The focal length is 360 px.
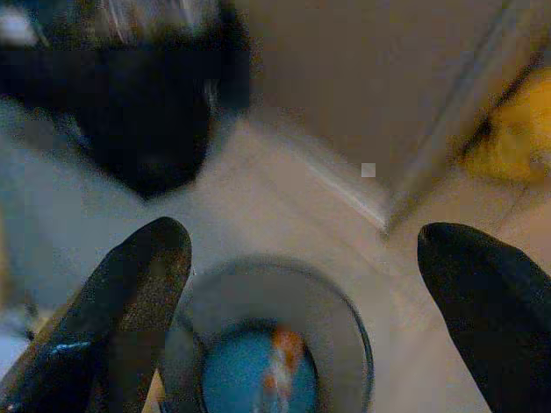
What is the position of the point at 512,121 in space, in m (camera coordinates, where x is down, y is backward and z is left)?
(-0.200, -0.819, -0.557)

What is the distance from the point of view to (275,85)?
0.900m

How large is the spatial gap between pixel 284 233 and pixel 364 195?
0.223m

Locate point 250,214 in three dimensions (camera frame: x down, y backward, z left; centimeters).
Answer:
(1.9, -85.6, 6.0)

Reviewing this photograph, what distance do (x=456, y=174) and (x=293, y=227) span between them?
0.424 metres

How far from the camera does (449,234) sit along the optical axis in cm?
8.9

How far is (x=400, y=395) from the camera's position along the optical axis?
0.611 meters

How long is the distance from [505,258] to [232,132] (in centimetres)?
95.6

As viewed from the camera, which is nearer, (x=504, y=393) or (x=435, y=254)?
(x=504, y=393)

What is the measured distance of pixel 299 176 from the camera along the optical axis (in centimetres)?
90.1

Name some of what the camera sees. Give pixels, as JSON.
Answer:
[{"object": "small round grey bin", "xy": [348, 324]}]

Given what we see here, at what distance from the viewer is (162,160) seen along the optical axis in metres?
0.836

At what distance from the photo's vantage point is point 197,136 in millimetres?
864

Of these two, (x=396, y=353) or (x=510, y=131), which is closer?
(x=396, y=353)

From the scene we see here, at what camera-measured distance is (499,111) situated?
845 millimetres

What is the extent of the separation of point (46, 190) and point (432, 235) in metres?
0.997

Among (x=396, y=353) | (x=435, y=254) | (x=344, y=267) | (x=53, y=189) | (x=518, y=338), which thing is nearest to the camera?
(x=518, y=338)

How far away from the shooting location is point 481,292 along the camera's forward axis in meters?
0.075
